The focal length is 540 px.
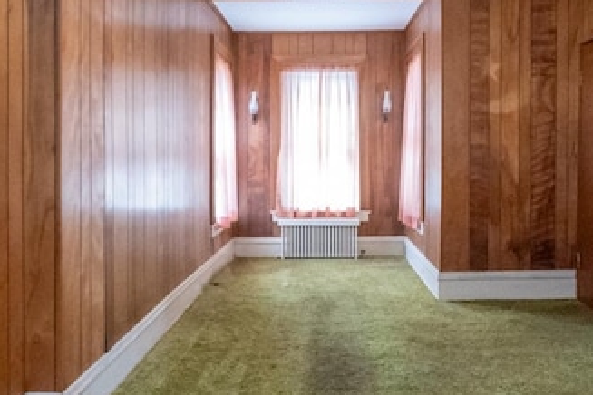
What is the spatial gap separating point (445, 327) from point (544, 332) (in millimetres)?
658

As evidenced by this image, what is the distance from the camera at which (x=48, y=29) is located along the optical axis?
7.56ft

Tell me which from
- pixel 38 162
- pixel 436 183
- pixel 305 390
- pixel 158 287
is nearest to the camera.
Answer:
pixel 38 162

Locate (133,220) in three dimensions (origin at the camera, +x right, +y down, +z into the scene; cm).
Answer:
(-89, 12, 316)

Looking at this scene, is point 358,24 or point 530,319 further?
point 358,24

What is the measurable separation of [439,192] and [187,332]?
7.12 ft

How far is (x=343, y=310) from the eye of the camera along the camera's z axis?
4.14m

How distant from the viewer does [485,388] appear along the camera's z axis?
268 centimetres

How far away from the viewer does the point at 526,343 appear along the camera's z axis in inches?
130

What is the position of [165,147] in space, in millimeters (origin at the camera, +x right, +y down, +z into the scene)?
(-859, -342, 3788)

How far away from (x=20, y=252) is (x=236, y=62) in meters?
4.50

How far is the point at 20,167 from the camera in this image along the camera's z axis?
229 centimetres

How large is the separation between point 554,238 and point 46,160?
365 cm

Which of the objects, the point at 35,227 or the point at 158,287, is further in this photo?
the point at 158,287

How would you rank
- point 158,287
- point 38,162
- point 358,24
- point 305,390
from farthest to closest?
point 358,24 > point 158,287 > point 305,390 > point 38,162

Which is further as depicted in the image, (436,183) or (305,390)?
(436,183)

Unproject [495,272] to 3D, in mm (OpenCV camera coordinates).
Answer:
(1623, 607, 4241)

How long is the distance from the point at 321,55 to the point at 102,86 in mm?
3920

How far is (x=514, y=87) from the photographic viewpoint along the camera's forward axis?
4.17 meters

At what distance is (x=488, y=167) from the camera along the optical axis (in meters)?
4.22

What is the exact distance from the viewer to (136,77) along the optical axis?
3186 mm

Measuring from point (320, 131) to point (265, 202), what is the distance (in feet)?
3.49

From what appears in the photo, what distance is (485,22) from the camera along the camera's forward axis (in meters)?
4.16
